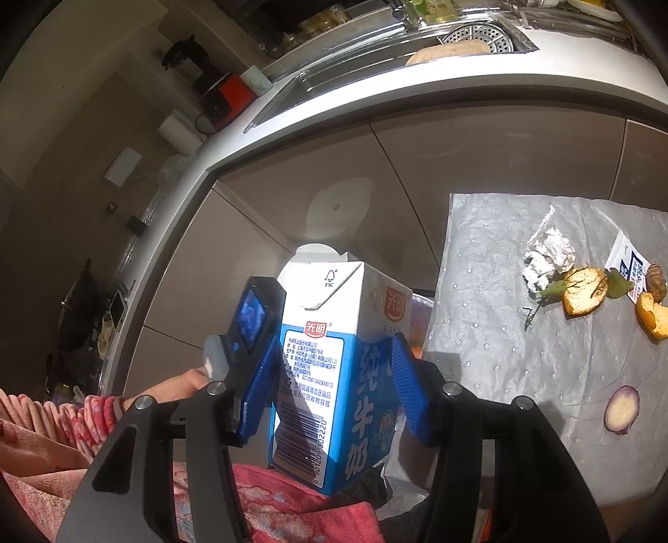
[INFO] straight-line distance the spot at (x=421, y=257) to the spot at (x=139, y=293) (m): 0.808
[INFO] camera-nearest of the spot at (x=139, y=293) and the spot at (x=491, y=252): spot at (x=491, y=252)
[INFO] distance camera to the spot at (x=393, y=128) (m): 0.372
